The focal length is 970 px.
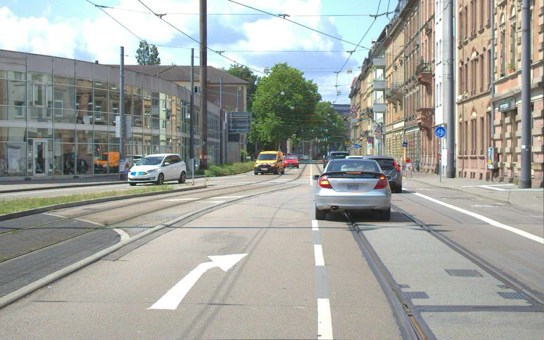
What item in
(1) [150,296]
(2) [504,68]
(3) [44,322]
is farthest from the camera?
(2) [504,68]

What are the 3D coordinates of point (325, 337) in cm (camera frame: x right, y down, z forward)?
(48, 146, 834)

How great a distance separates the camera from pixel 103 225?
20903 millimetres

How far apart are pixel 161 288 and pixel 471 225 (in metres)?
12.2

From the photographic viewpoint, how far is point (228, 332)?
8.53 metres

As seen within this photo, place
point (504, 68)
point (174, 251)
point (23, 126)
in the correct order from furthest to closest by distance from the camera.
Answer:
1. point (23, 126)
2. point (504, 68)
3. point (174, 251)

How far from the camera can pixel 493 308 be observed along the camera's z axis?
9.99m

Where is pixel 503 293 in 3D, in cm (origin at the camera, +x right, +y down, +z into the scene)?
(266, 144, 1109)

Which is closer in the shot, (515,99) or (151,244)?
(151,244)

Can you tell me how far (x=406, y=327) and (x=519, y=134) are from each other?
119 feet

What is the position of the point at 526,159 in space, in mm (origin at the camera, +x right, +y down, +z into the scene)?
(11538, -304, 43718)

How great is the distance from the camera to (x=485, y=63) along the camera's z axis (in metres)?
53.4

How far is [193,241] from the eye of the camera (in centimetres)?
1711

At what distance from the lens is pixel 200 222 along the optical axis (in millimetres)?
21605

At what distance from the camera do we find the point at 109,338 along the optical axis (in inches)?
319

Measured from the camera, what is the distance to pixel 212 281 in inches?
462

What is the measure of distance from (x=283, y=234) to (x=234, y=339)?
10.7 metres

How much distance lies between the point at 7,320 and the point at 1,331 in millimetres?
380

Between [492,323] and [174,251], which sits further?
[174,251]

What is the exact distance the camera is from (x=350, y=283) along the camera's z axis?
38.9 ft

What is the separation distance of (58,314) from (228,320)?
161 centimetres

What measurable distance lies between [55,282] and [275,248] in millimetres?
5209
